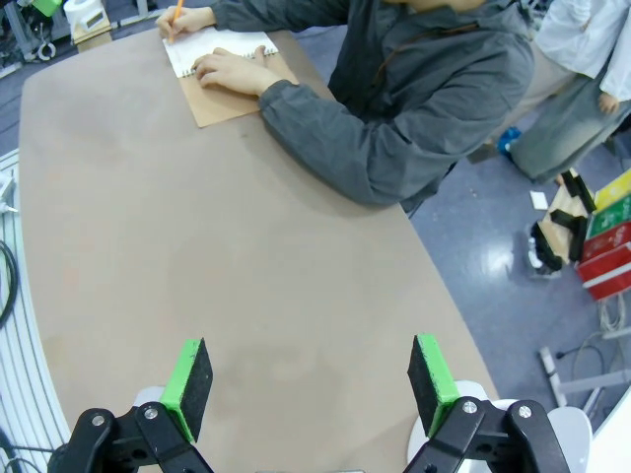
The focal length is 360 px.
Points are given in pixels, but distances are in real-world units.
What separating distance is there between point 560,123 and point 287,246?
1.747m

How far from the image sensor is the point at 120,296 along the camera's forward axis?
437 millimetres

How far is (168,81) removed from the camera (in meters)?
0.581

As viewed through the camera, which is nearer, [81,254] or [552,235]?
[81,254]

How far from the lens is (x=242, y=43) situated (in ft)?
2.116

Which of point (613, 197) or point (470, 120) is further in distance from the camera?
point (613, 197)

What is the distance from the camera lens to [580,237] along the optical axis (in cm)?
170.8

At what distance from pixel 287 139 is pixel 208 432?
0.426 meters

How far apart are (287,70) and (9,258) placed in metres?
0.673

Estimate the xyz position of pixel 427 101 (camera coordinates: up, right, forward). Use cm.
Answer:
(21.1, 16.2, 48.0)

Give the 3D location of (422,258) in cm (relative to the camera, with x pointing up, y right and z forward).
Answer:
(-2.2, 16.6, 54.5)

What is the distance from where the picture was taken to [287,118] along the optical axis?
1.693ft

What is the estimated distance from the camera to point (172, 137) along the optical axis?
539 millimetres

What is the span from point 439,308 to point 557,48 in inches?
55.39

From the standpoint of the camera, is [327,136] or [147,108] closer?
[327,136]

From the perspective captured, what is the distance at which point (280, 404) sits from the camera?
42.9cm

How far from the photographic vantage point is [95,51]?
583mm
